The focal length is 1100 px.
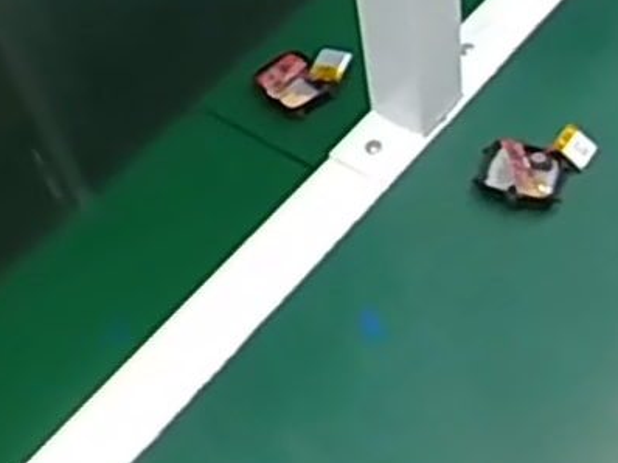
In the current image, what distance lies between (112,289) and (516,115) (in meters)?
0.244

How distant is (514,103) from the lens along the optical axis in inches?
24.27

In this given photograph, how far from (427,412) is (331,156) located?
167mm

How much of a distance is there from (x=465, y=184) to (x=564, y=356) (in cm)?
11.1

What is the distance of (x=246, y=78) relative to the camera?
2.153ft

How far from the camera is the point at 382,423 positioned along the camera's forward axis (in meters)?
0.526

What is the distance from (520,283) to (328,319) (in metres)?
0.099

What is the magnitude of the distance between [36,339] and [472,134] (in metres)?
0.262

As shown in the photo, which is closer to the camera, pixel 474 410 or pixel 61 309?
pixel 474 410

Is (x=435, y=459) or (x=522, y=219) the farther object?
(x=522, y=219)

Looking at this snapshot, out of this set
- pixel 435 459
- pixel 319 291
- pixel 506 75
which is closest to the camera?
pixel 435 459

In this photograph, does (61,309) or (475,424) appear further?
(61,309)

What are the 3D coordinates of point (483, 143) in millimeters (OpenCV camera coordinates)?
(96, -48, 596)

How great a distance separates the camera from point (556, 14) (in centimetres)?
65.7

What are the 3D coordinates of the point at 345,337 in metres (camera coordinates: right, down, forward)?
(0.019, 0.053, 0.549)

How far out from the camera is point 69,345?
2.012 ft

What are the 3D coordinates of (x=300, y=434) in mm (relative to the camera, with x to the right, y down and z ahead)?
(-3, 96, 529)

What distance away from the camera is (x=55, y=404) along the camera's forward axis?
604 mm

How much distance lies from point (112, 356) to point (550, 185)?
0.837 ft

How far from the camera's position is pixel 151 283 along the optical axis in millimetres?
622

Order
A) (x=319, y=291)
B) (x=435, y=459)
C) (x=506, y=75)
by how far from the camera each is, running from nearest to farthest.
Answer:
(x=435, y=459) < (x=319, y=291) < (x=506, y=75)

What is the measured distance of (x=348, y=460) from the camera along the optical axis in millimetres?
519

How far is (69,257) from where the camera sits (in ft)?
2.050
